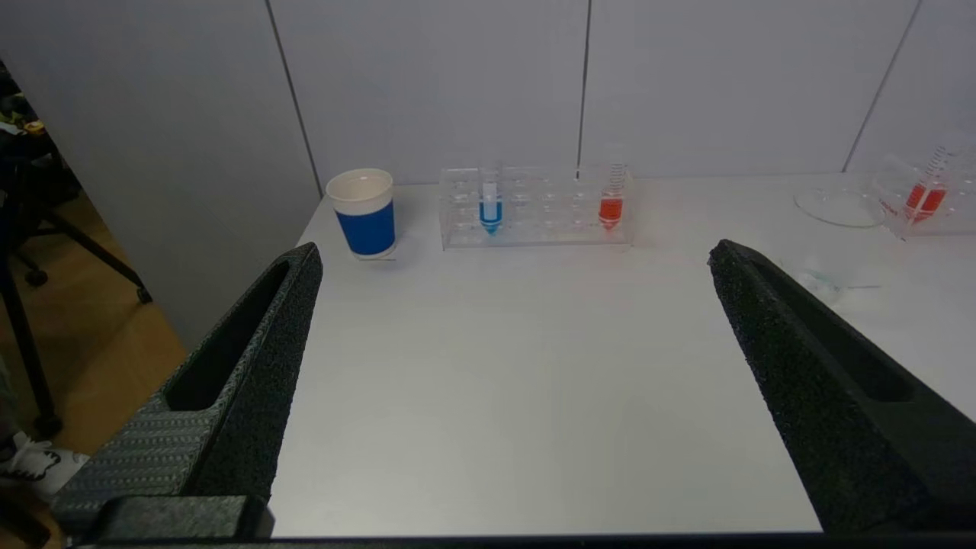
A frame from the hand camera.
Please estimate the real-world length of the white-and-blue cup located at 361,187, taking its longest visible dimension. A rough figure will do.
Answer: 11cm
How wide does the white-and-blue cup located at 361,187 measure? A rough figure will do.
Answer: 7cm
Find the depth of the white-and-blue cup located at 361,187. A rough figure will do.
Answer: 61cm
